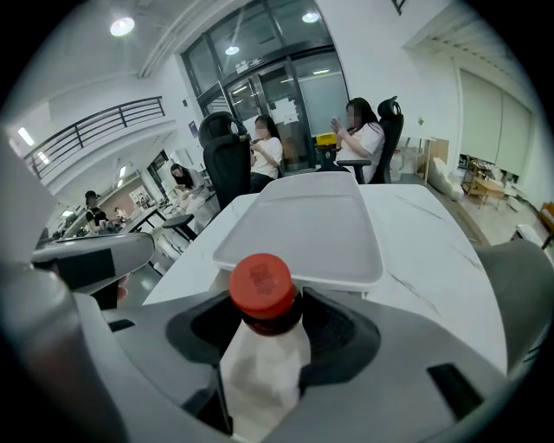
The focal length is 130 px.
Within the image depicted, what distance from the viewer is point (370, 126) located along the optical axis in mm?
687

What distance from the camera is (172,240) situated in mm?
1733

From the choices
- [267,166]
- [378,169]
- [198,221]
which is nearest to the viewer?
[378,169]

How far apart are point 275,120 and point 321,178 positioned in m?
3.06

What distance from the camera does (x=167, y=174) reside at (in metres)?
3.82

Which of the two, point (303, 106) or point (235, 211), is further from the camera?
point (303, 106)

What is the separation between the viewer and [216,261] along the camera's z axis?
151 mm

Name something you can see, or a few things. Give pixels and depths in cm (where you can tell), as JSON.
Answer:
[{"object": "box", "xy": [303, 226], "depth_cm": 16.2}, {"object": "small bottle", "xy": [262, 350]}, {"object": "red cap", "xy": [260, 283]}]

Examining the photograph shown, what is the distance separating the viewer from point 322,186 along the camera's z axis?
218mm

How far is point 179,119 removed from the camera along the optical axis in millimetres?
2663

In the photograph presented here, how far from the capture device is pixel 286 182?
0.881 feet

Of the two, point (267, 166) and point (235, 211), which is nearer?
point (235, 211)

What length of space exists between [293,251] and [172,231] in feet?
7.84

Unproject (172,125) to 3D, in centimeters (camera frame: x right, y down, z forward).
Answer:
(-306.9, -294.6, 274.9)

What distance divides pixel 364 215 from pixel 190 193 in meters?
2.08

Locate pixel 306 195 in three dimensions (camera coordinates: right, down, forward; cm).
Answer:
(5.2, -4.9, 21.2)

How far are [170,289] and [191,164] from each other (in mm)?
4664

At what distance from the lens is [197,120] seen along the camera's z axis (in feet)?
8.57
